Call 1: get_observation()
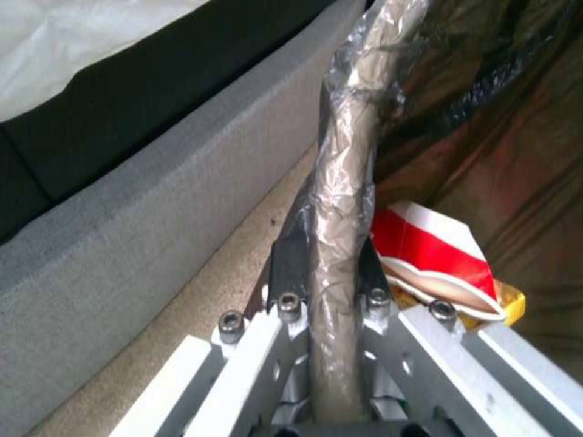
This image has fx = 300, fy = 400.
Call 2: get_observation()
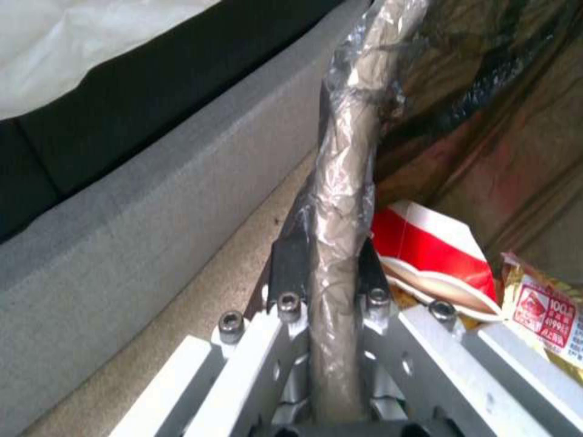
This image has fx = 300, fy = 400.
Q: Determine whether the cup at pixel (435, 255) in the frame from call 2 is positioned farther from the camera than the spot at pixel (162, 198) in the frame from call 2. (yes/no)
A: no
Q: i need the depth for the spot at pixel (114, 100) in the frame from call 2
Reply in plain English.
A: From where the picture was taken, the spot at pixel (114, 100) in the frame from call 2 is about 12.1 inches away.
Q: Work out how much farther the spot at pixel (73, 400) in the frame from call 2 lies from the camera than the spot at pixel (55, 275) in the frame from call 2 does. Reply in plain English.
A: The additional distance from the camera to the spot at pixel (73, 400) in the frame from call 2, beyond the spot at pixel (55, 275) in the frame from call 2, is 2.8 inches.
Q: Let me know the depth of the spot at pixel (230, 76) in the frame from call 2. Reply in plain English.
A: The spot at pixel (230, 76) in the frame from call 2 sits 17.5 inches from the camera.
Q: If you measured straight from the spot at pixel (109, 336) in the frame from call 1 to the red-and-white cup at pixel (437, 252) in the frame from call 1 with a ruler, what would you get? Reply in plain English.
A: Measured point to point, the spot at pixel (109, 336) in the frame from call 1 and the red-and-white cup at pixel (437, 252) in the frame from call 1 are 15.8 inches apart.
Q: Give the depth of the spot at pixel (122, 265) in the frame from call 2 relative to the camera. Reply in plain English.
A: The spot at pixel (122, 265) in the frame from call 2 lies at roughly 14.5 inches from the camera.
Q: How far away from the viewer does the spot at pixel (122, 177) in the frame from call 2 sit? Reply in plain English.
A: The spot at pixel (122, 177) in the frame from call 2 has a depth from the camera of 13.8 inches.
